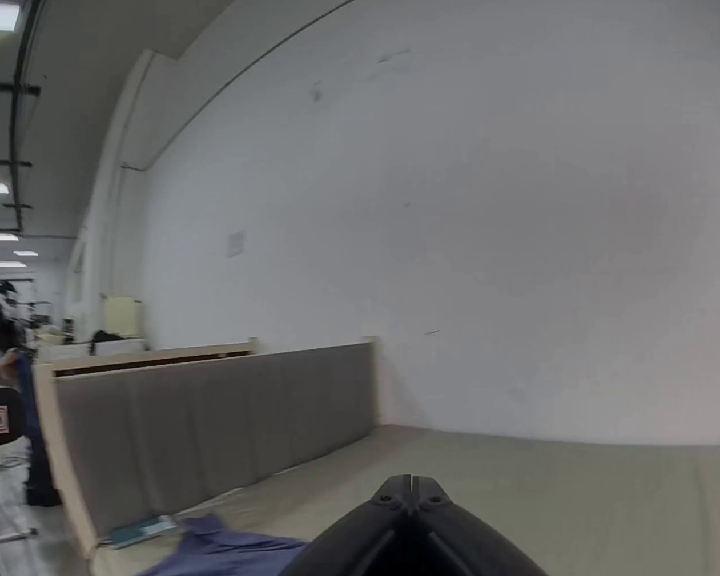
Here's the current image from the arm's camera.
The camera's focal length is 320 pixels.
### what depth is point [176, 243] at
[inches] Reply in plain English.
Seen from the camera, point [176, 243] lies at a depth of 115.0 inches.

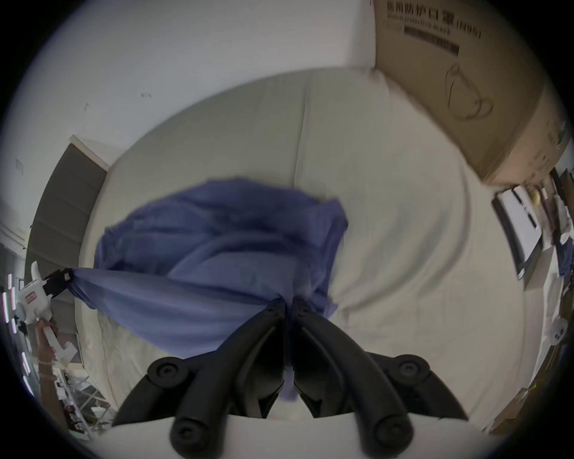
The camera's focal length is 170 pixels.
### what depth is the shirt at [217, 247] at
[inches] Reply in plain English.
Seen from the camera, the shirt at [217, 247] lies at a depth of 7.8 inches.

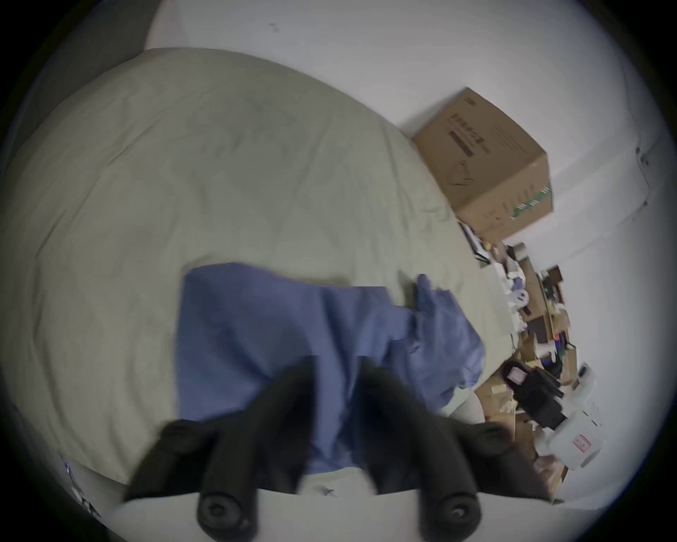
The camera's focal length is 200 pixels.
### what depth is point [445, 169] at
[inches] Reply in plain English.
Seen from the camera, point [445, 169] lies at a depth of 30.6 inches.

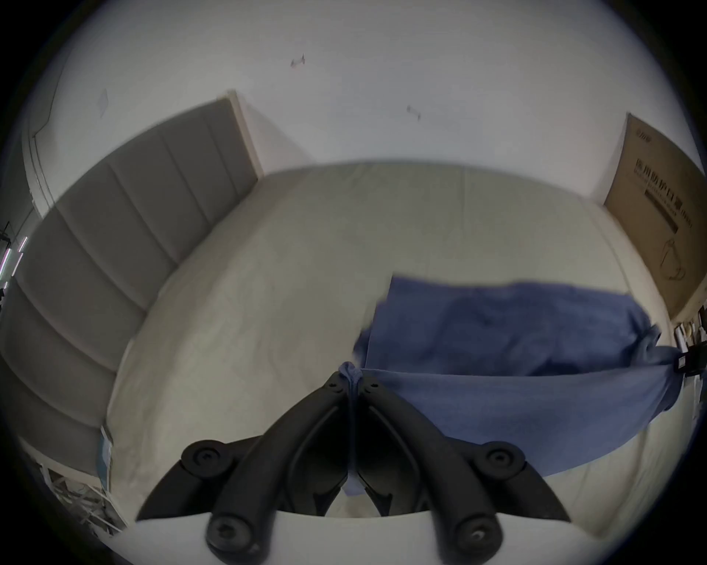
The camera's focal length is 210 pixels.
### what depth is the shirt at [516, 355] at
[inches] Reply in plain English.
Seen from the camera, the shirt at [516, 355] lies at a depth of 6.4 inches.

